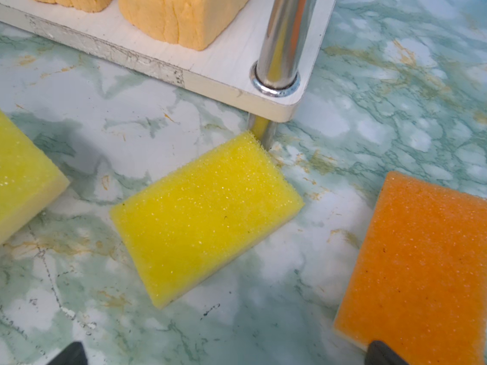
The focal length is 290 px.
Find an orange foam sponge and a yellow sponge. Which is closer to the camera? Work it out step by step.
Orange foam sponge: at (418, 295), depth ≈ 16.7 cm
Yellow sponge: at (218, 204), depth ≈ 19.4 cm
Compare the depths: 16.7 < 19.4
Answer: orange foam sponge
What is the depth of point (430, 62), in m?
0.287
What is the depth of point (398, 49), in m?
0.292
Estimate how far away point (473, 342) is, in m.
0.150
